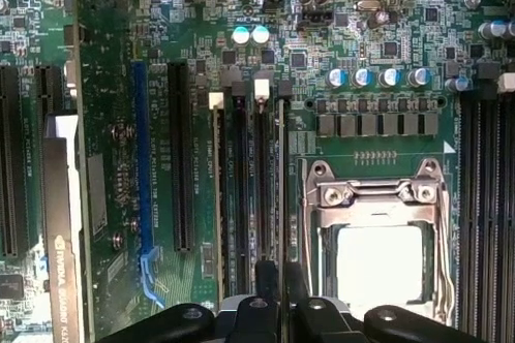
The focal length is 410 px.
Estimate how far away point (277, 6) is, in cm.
19.2
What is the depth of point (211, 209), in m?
0.202
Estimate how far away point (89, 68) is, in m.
0.133
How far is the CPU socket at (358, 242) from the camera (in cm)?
20.5
